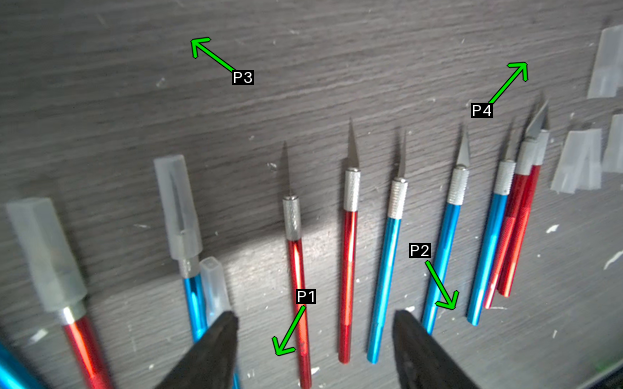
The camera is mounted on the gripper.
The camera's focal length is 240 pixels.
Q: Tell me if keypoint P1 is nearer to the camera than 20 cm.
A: Yes.
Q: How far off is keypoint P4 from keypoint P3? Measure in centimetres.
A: The direct distance between keypoint P3 and keypoint P4 works out to 18 cm.
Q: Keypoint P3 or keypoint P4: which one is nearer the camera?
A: Out of keypoint P3 and keypoint P4, closest to the camera is keypoint P3.
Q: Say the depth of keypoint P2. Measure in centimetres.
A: The estimated depth of keypoint P2 from the camera is 18 cm.
